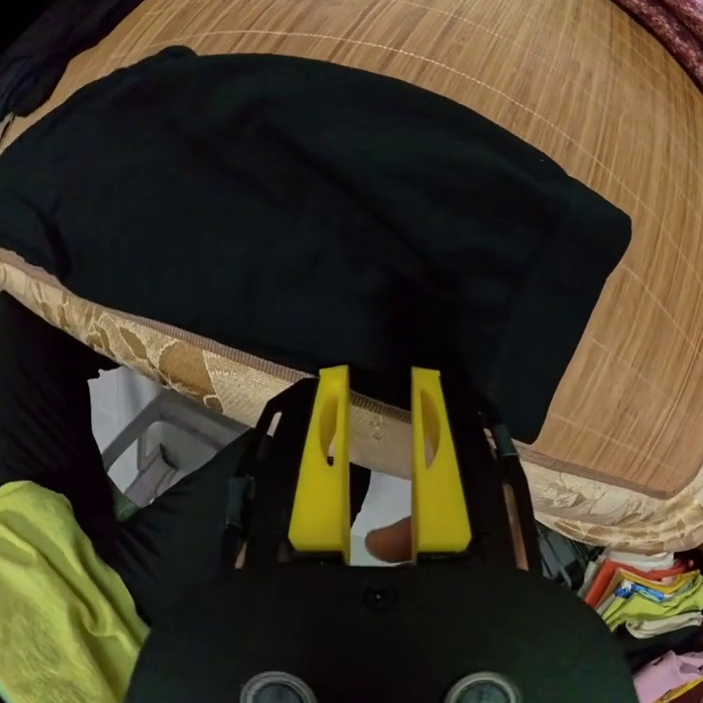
How far away from the viewer does the spot at (637, 403) sit, in inches? Answer: 7.7 in
From the spot at (595, 295), how far is the spot at (537, 424), in inches? Answer: 4.9 in
how far apart the spot at (390, 412) and the spot at (562, 188)
In inches, please. Answer: 8.8 in
If I drew a straight line from the spot at (637, 403) to the spot at (466, 206), how long would it be, in inches? Answer: 11.0 in
The spot at (562, 188) — depth, in inches? Answer: 6.0 in
